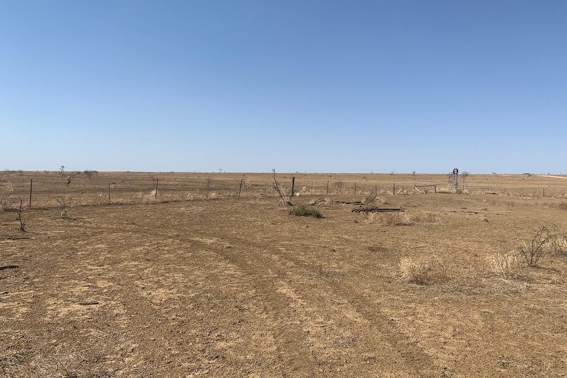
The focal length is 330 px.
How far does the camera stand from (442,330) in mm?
4916

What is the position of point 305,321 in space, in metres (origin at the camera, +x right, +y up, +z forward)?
(0.35, -2.14, 5.24)

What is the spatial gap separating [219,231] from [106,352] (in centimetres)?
887

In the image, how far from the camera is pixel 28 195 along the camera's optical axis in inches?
1153

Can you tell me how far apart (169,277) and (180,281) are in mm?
453

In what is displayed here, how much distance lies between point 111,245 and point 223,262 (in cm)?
431

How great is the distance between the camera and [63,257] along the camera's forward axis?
901 cm

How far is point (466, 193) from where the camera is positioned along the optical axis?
36.1 meters

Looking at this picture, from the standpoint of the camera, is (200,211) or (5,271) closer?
(5,271)

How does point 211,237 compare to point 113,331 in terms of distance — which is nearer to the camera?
point 113,331

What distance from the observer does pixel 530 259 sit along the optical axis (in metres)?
8.54

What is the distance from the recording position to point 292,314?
5528mm

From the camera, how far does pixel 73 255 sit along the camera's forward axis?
9.31 metres

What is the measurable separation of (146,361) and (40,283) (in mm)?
4450

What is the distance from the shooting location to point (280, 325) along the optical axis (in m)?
5.11

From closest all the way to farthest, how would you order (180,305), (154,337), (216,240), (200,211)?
(154,337)
(180,305)
(216,240)
(200,211)

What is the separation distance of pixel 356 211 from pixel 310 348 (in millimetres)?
15910

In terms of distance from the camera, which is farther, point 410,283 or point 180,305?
point 410,283

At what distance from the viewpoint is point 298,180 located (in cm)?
7580

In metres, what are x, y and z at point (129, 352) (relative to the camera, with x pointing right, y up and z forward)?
(-2.03, -2.16, 4.31)

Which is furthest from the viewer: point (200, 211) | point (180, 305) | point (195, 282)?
point (200, 211)

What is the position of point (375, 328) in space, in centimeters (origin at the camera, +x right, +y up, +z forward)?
(140, -215, 500)

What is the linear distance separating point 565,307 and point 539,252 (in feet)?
13.3
